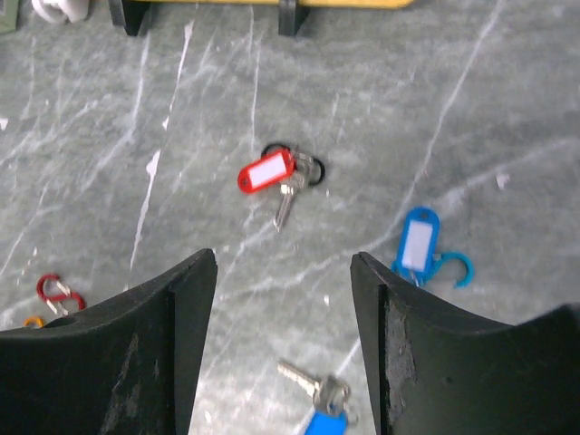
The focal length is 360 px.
In the picture, is moving to the red S-shaped clip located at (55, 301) from the centre a move towards or away from the left edge?
1: away from
2: towards
2
Scanning the photo from the right edge inward, does the blue key tag located at (413, 262) show up earlier than the red-tagged key located at (276, 167)?
1: yes
2: no
1
Viewed upside down, would the red-tagged key located at (276, 167) look lower in the photo than the red S-shaped clip?
1: no
2: yes
2
Someone named the side of the blue key tag located at (413, 262) that the red-tagged key located at (276, 167) is on and got it wrong. Which side did they name, right or left?
1: right
2: left
1
Moving the red S-shaped clip the greatest distance sideways to touch a side border, which border, left or right, would it touch?
1: right
2: left
1
